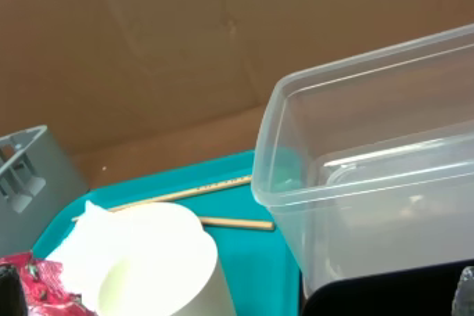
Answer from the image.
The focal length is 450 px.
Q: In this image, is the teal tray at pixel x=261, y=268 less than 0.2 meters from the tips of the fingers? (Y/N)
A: N
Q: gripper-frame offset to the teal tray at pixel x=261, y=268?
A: 0.018 meters to the right, then 0.180 meters down, then 0.206 meters forward
